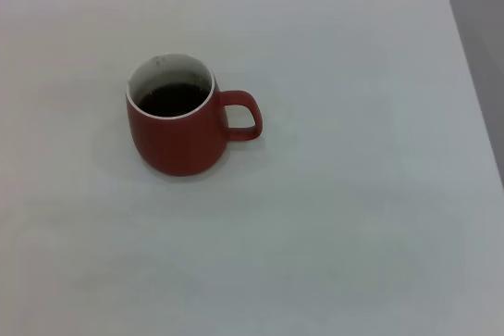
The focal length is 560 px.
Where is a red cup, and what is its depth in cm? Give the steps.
Pixel: (176, 120)
Edge pixels: (153, 57), (218, 159)
Apparent size = √((218 - 153)² + (159 - 57)²) = 121 px
Physical size ≈ 11.6 cm
Depth = focal length × physical size / apparent size = 560 × 11.6 / 121 = 53.7 cm
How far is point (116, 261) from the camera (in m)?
0.52
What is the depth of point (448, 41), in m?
0.67
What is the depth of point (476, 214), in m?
0.56
